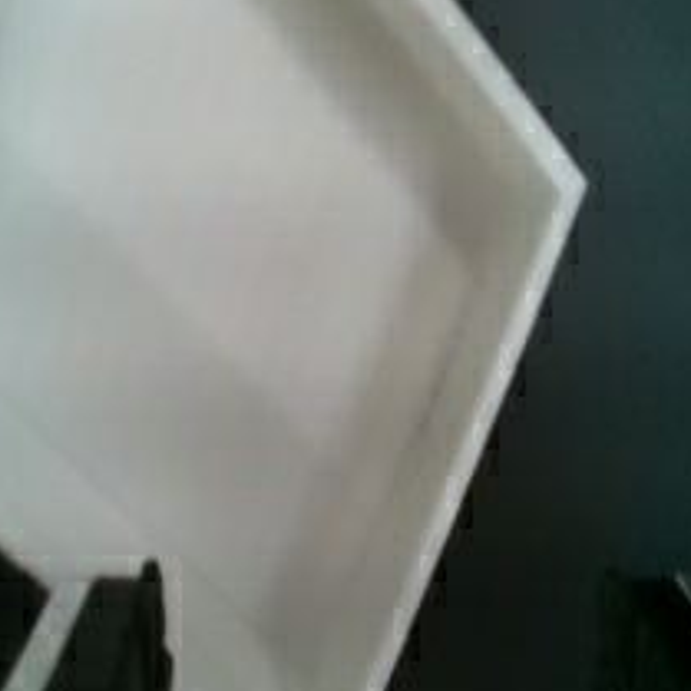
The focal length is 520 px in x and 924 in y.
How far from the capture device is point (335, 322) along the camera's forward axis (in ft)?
0.450

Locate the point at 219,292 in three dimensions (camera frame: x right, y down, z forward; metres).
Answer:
(-0.032, -0.008, 0.132)

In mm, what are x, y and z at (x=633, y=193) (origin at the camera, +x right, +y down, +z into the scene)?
(80, -24, 145)

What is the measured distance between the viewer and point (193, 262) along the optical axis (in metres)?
0.130

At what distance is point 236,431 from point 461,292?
6.3 centimetres

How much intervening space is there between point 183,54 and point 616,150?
0.115 metres

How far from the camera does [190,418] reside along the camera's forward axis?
0.134m

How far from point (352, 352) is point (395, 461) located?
0.020 meters

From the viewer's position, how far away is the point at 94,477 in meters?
0.131

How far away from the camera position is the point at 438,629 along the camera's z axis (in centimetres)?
15.0

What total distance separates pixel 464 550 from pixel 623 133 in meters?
0.078

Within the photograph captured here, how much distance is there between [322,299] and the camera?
136mm

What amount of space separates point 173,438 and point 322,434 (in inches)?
1.50

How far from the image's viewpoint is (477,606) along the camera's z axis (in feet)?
0.496

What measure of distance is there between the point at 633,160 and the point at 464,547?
0.076 metres

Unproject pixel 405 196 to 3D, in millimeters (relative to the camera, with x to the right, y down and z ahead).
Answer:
(16, -22, 136)

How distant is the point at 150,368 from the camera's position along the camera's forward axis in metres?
0.131

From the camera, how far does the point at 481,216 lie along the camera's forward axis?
0.135 m
